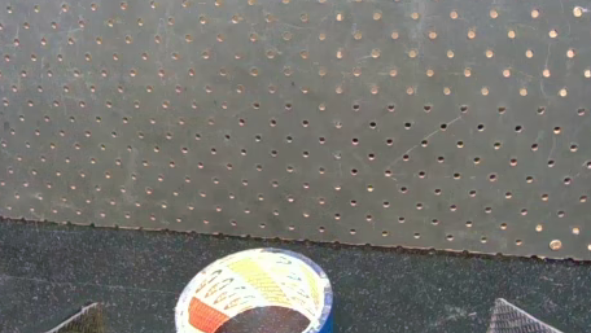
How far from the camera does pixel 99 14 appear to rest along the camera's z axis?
1.093ft

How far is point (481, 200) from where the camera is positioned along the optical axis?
1.059 feet

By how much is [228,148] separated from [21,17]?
0.652ft

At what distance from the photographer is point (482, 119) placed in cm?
30.3

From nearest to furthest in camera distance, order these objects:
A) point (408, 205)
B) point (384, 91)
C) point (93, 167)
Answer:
point (384, 91) → point (408, 205) → point (93, 167)

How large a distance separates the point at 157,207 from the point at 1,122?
0.534ft

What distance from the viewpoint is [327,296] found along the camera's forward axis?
24.2cm

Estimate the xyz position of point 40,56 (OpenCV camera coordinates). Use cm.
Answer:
(-21.3, -9.2, 35.6)

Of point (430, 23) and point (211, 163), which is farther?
point (211, 163)

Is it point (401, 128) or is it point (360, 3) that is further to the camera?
point (401, 128)

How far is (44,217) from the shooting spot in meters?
0.42

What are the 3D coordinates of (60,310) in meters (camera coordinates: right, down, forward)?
(-0.175, 0.107, 0.311)

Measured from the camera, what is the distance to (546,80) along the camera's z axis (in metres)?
0.28

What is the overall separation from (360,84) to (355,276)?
14.5 cm

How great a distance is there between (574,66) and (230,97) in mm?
243

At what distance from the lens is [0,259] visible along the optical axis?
1.200 feet

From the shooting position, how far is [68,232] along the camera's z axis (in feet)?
1.30

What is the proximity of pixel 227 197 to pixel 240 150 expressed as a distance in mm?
45

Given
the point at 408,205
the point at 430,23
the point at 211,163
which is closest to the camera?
the point at 430,23

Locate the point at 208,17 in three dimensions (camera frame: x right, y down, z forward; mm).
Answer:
(-65, -110, 317)

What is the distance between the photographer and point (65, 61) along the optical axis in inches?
13.88

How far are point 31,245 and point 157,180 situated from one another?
0.432 feet

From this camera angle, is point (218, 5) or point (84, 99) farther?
point (84, 99)
